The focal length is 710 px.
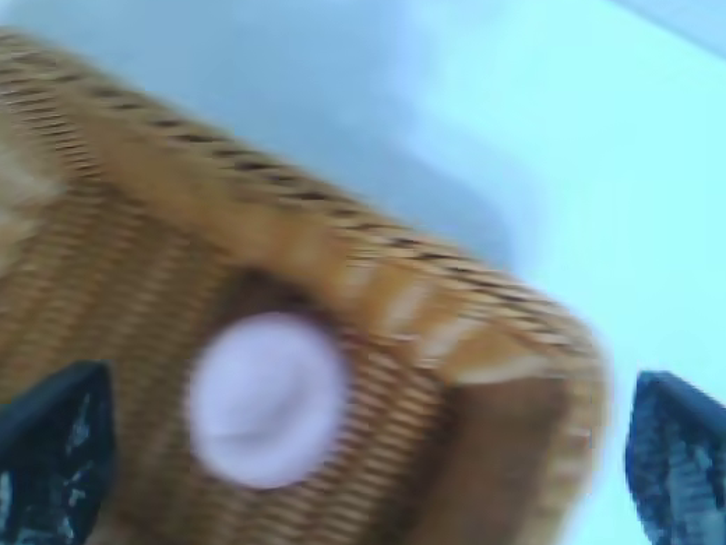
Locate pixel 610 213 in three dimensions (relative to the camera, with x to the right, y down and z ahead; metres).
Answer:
(0.113, -0.027, 0.324)

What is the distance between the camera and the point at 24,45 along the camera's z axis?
25.8cm

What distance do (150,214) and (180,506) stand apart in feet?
0.43

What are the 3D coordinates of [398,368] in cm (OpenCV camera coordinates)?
(1.6, 4.3, 32.5)

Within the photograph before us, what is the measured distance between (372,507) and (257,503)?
0.164ft

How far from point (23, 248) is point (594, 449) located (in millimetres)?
265

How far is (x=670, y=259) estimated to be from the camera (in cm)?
32.0

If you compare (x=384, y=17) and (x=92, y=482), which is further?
(x=384, y=17)

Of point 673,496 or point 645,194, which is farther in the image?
point 645,194

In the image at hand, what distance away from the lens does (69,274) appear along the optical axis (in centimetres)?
33.7

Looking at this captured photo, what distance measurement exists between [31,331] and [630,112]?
0.969ft

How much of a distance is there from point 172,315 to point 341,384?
84 mm

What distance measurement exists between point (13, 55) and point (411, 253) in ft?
0.53

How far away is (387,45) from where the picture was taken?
35.0cm

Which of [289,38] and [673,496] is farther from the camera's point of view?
[289,38]

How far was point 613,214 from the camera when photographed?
1.062 feet

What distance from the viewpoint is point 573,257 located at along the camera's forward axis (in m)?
0.32

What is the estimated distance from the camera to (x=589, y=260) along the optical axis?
0.32 metres

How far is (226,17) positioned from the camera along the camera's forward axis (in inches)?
14.01

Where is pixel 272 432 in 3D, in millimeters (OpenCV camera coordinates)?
(-38, 68, 311)

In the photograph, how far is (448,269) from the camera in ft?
0.82
